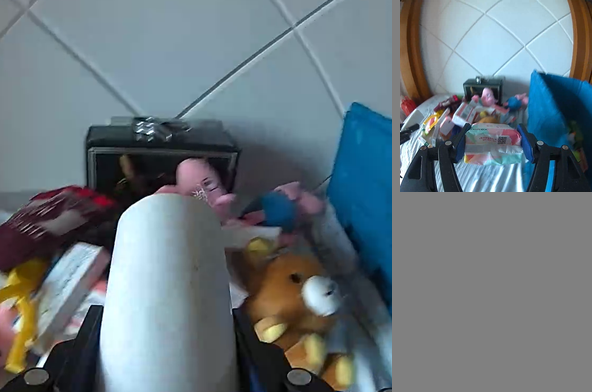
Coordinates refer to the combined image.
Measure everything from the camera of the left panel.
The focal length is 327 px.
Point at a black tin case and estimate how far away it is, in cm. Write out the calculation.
Pixel: (163, 160)
Edge pixels: (85, 166), (240, 149)
Apparent size = sqrt((240 - 85)^2 + (166 - 149)^2) = 156 px
Physical size: about 27.3 cm
Depth = focal length * physical size / apparent size = 327 * 27.3 / 156 = 57.2 cm
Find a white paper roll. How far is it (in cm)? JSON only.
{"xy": [168, 340], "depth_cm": 8.3}
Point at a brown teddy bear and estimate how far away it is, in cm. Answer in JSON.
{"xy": [298, 308], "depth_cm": 30.7}
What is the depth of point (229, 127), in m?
0.724
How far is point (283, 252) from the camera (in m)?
0.389
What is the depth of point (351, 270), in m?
0.485
